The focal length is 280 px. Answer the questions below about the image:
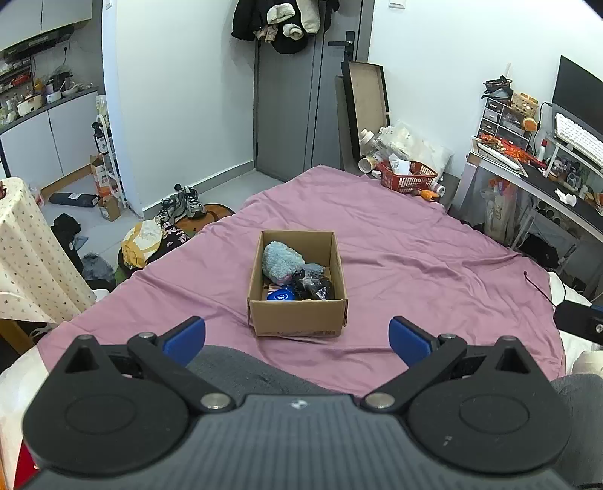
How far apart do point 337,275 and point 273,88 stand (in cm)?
149.7

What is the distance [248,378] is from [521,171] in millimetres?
917

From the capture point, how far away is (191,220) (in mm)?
1448

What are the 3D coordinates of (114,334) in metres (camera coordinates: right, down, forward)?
(-0.349, 0.158, 0.433)

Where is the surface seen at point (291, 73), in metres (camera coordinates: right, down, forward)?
(-0.036, -1.039, 1.398)

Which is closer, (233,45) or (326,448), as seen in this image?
(326,448)

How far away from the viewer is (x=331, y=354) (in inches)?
17.18

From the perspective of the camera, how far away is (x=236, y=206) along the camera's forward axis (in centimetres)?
161.8

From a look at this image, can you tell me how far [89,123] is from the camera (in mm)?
1661

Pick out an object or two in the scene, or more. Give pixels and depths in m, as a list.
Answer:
- bed [415, 245]: 0.672 m
- blue plush [281, 260]: 0.509 m
- box [298, 317]: 0.427 m

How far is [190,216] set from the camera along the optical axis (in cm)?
145.1

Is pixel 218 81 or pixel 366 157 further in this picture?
pixel 218 81

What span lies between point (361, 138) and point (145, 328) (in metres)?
0.970

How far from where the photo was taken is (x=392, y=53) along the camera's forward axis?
1009 millimetres

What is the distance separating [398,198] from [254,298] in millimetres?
604

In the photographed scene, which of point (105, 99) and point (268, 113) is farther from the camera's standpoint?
point (268, 113)

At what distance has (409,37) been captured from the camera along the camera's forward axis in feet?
2.988

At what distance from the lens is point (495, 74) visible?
755mm
